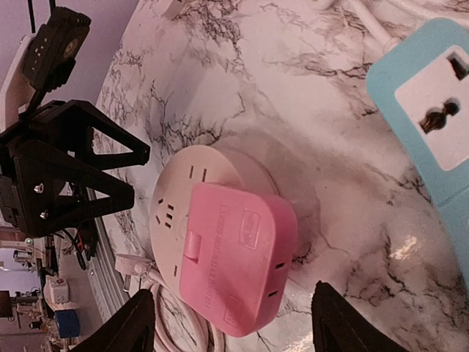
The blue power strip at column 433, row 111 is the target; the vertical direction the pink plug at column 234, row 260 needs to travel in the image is up.
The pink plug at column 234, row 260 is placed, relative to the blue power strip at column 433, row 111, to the left in this shot.
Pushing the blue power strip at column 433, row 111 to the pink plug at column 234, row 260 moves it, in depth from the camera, farther
